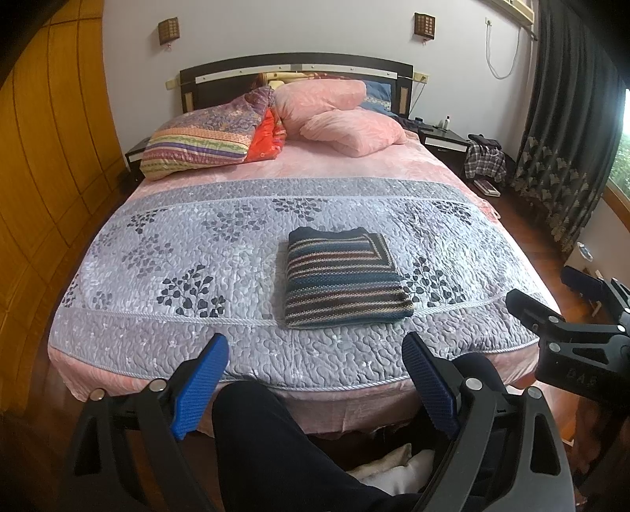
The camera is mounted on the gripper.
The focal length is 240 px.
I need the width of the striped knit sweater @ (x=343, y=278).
260mm.
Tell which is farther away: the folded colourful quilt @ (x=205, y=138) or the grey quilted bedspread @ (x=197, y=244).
The folded colourful quilt.
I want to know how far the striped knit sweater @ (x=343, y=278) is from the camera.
516mm.
